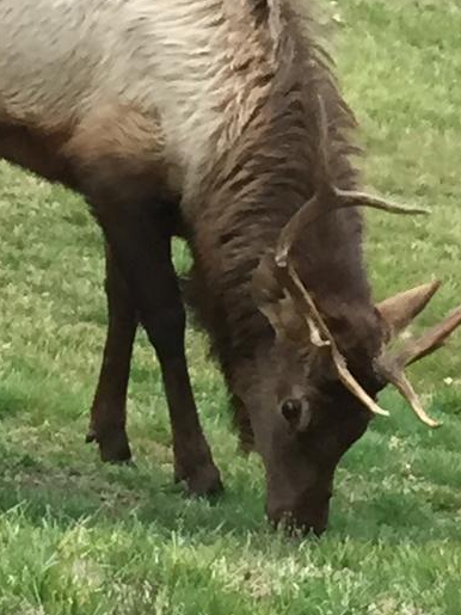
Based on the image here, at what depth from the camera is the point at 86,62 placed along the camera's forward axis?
7.33 m

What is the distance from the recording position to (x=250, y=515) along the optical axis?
735 cm

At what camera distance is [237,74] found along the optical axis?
722 cm

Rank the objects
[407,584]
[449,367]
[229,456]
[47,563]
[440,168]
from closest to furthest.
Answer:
[47,563]
[407,584]
[229,456]
[449,367]
[440,168]

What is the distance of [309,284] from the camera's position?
7.08 m

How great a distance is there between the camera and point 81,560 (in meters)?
4.59

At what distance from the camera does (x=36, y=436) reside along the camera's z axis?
8352mm

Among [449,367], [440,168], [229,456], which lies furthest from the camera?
[440,168]

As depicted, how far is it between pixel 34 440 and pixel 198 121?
1938mm

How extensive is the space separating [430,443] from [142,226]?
312 centimetres

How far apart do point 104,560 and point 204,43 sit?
315cm

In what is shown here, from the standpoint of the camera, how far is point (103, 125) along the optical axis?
728cm

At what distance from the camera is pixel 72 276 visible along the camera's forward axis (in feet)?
39.4

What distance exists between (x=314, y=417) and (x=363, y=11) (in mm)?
13544

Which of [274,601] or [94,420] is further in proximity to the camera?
[94,420]

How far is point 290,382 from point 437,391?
167 inches

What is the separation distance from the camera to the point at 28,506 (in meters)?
6.51

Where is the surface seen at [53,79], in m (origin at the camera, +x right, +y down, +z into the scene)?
(-0.76, -0.97, 7.37)

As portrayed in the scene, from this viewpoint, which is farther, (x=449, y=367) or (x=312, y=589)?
(x=449, y=367)

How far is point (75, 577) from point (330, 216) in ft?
10.3

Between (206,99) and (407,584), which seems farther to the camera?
(206,99)

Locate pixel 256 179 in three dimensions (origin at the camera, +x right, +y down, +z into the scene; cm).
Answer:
(11, -53, 719)

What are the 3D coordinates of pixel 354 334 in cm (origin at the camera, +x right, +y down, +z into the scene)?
(50, 11, 694)
